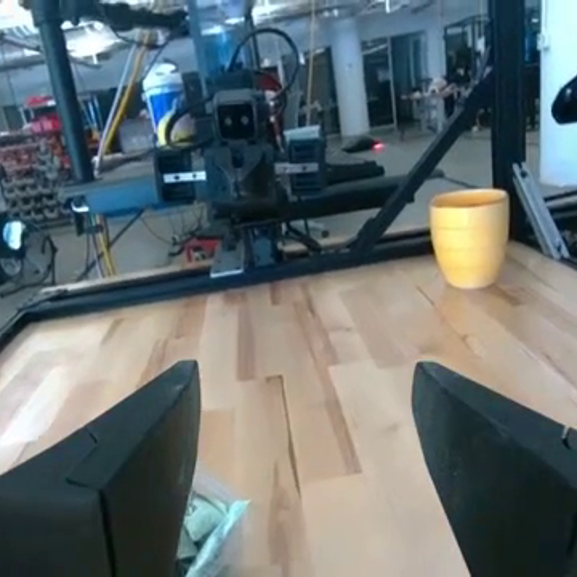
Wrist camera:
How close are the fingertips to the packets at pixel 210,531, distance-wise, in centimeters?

22.7

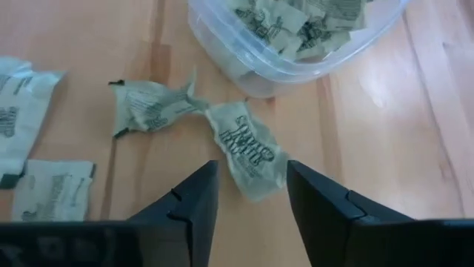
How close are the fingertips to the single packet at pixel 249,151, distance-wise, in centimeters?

2.1

